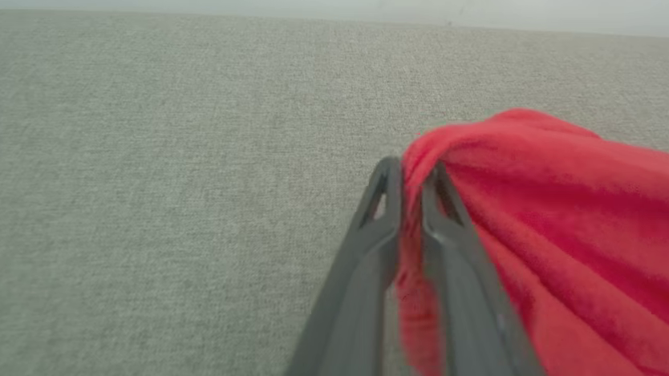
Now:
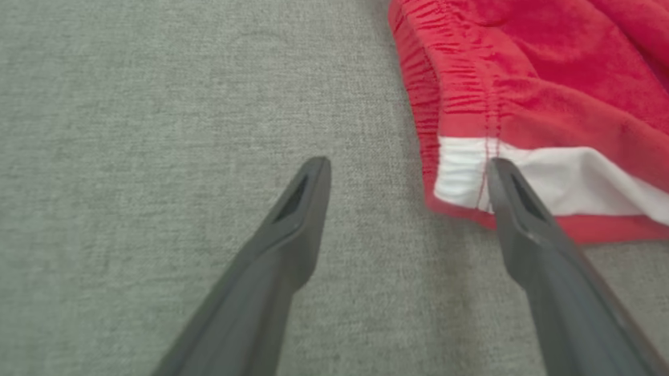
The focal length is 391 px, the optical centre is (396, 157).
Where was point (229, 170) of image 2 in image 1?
out of view
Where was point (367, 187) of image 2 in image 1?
out of view
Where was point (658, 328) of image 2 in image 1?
out of view
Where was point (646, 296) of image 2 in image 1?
out of view
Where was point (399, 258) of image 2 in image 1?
out of view
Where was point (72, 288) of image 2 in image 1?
out of view
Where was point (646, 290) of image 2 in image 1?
out of view
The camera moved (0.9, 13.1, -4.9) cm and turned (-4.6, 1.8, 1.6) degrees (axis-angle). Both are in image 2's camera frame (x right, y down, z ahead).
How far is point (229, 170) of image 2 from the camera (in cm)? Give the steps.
In image 1: out of view, so can't triangulate
Estimated depth ≈ 12.8 cm
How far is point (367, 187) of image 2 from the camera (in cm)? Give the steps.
In image 1: out of view, so can't triangulate
Estimated depth ≈ 13.4 cm
